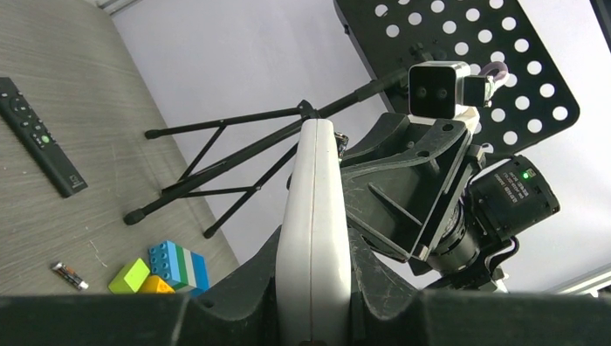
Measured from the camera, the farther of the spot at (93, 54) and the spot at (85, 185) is the spot at (93, 54).
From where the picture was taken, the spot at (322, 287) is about 8.3 centimeters away.
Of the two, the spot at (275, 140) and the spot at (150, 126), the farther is the spot at (150, 126).
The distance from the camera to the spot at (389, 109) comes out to 67.9 centimeters.
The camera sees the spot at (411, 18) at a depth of 65.6 centimeters.
